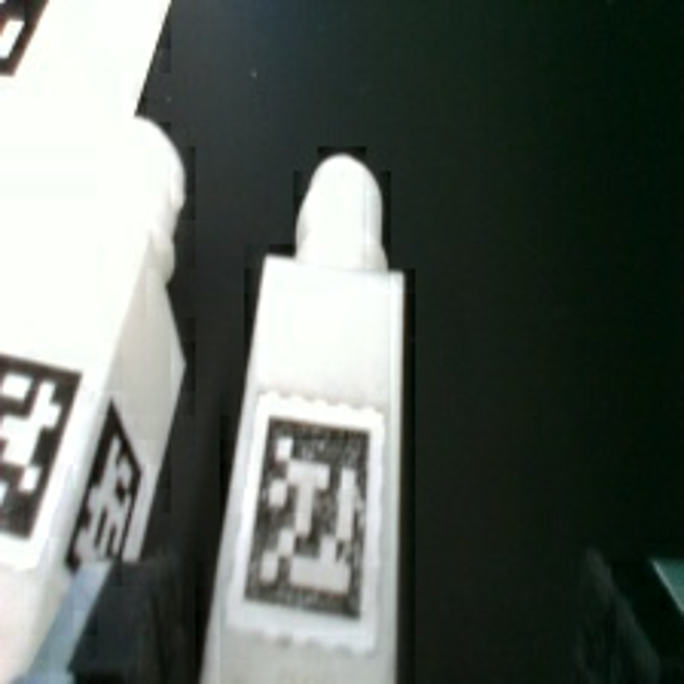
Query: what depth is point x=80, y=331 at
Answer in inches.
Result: About 3.7 in from the camera.
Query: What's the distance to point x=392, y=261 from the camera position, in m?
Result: The depth is 0.140 m.
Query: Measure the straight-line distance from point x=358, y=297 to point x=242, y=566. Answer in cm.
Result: It comes to 3.9 cm.
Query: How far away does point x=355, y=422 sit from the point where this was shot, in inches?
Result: It's 3.5 in away.
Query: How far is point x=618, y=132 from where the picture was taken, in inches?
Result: Close to 6.3 in.
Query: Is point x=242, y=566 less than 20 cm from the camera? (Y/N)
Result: Y.
